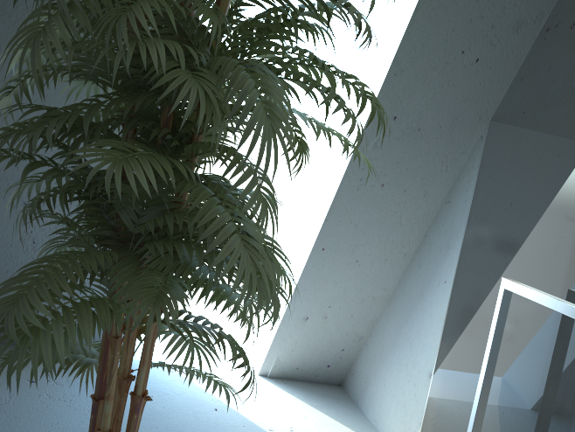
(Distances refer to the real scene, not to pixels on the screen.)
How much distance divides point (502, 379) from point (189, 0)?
5.07 ft

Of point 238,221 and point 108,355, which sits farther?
point 108,355

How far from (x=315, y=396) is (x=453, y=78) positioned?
1.71 meters

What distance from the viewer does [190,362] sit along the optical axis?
225 cm

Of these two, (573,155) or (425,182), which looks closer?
(573,155)

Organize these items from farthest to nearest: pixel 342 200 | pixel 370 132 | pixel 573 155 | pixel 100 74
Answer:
1. pixel 342 200
2. pixel 370 132
3. pixel 573 155
4. pixel 100 74

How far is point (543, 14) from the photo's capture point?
2.56 meters

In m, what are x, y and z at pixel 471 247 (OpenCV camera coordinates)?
(0.67, 0.11, 2.80)

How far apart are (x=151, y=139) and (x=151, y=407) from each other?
1630mm

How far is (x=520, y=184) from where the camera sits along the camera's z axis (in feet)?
8.31

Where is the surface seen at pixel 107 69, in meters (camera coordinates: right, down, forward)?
(-0.38, -0.31, 1.66)

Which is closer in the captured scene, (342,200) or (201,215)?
(201,215)

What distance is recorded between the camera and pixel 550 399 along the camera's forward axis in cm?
215

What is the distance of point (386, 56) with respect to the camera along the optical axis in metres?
2.73

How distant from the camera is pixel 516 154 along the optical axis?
260 centimetres

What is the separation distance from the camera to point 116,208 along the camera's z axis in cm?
169

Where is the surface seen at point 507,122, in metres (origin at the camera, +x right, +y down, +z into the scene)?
(0.77, -0.33, 2.70)

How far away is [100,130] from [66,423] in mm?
1532

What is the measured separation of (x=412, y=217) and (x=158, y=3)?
1.87m

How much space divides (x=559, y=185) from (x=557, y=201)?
5 cm

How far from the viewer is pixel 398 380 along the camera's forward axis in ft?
10.6

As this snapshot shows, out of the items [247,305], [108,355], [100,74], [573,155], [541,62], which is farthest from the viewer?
[541,62]

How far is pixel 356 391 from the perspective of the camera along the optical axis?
3.69 metres
